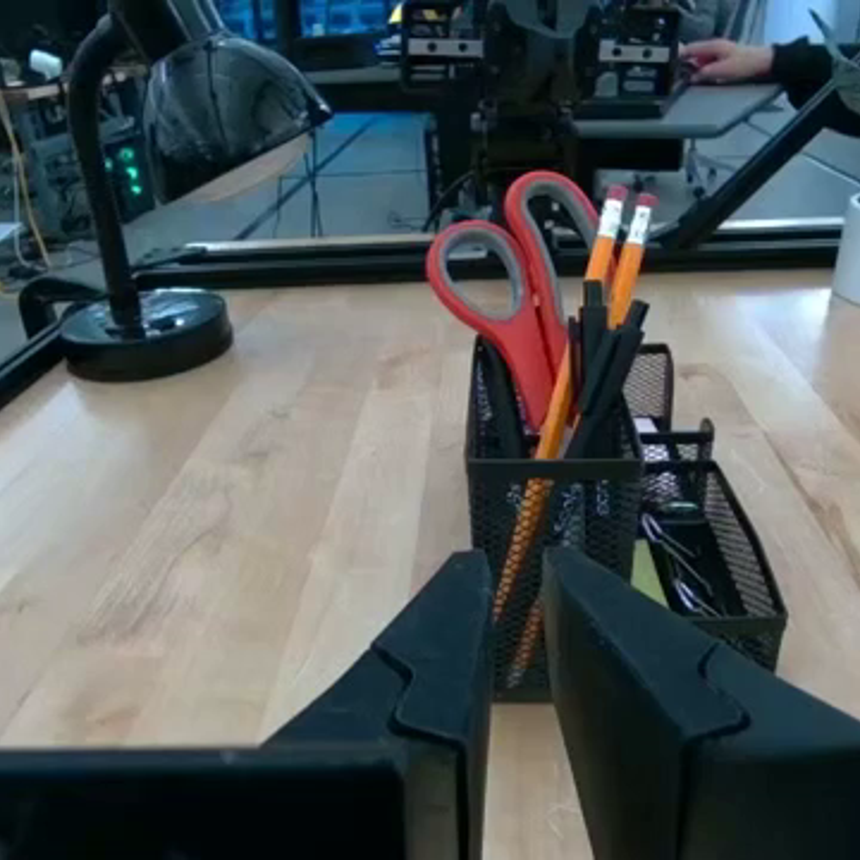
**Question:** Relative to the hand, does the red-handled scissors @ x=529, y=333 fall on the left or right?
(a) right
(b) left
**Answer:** (a) right

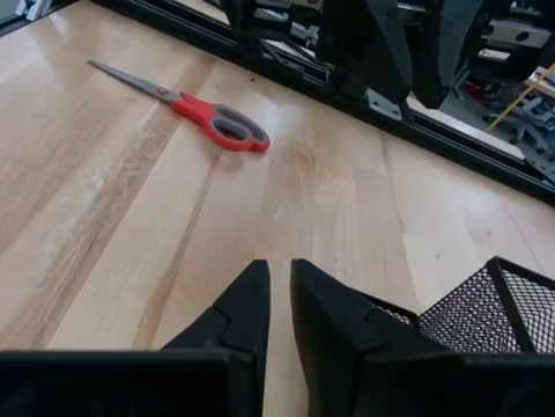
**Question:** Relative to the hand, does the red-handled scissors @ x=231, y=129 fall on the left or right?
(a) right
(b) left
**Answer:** (b) left

